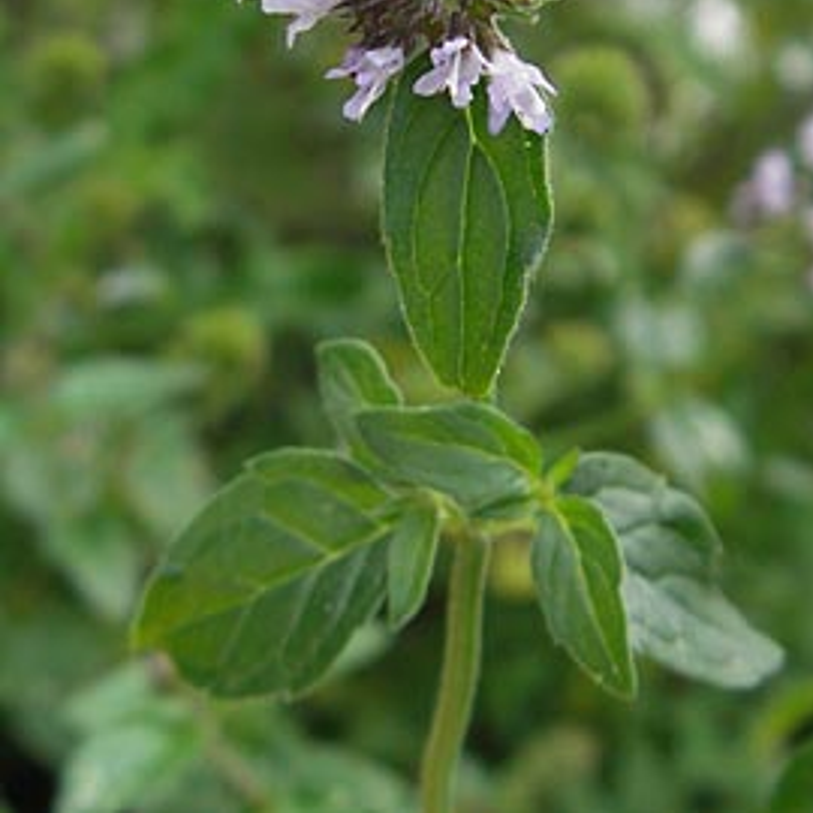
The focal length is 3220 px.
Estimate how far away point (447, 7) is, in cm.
28.1
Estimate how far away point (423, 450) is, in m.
0.290
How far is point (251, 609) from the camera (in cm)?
31.1
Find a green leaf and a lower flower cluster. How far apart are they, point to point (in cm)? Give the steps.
Green leaf: pixel (462, 230), depth ≈ 27.9 cm
Lower flower cluster: pixel (404, 19), depth ≈ 28.1 cm
Offset in the image plane ≈ 1.9 cm
Depth offset = 28.1 − 27.9 = 0.2 cm
Total distance = √(offset in the image plane² + depth offset²) = √(1.9² + 0.2²) = 1.9 cm
